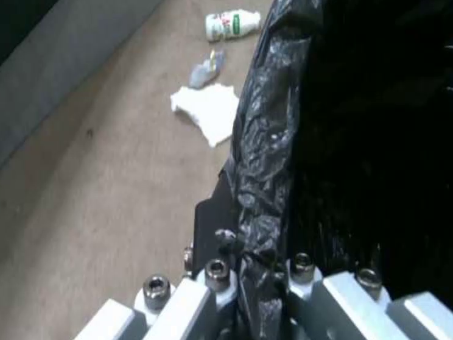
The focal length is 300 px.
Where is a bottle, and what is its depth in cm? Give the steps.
Location: (231, 24)
Edges: (205, 28), (260, 19)
Size in pixels = sqrt((260 - 205)^2 + (28 - 19)^2) = 56 px
Real size: about 13.5 cm
Distance = focal length * real size / size in pixels = 300 * 13.5 / 56 = 72.3 cm
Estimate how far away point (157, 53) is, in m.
0.761
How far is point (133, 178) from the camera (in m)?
0.573
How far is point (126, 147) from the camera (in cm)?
61.4
